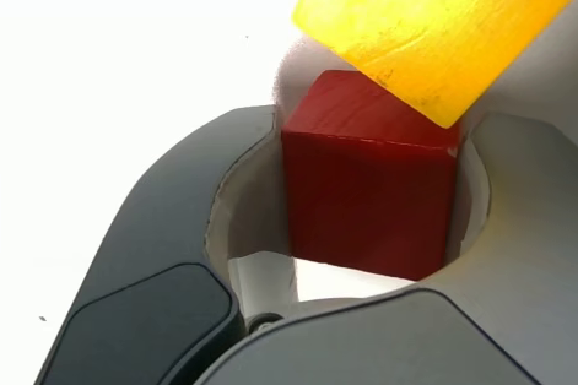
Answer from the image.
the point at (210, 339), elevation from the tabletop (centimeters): 10
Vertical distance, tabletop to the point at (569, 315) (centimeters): 8
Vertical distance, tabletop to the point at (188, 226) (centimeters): 8
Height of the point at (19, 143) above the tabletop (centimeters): 0
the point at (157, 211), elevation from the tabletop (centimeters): 8
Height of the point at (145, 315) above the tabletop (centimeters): 10
